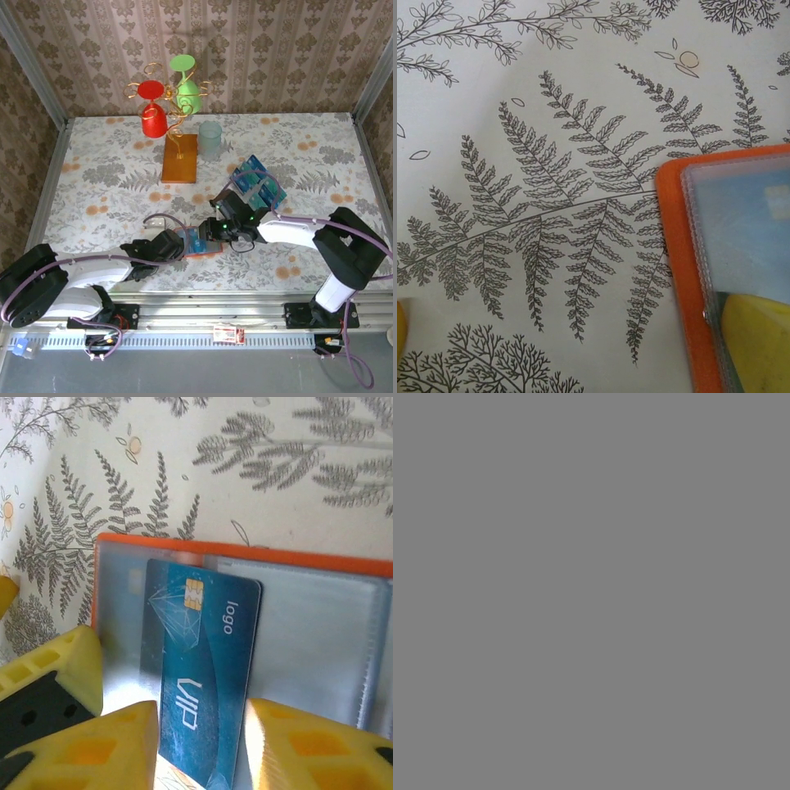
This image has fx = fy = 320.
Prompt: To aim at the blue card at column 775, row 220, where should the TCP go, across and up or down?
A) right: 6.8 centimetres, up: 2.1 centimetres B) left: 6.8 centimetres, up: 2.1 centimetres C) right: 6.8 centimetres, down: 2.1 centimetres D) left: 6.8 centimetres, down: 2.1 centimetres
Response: A

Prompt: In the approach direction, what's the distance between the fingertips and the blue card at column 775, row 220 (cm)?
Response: 1.9 centimetres

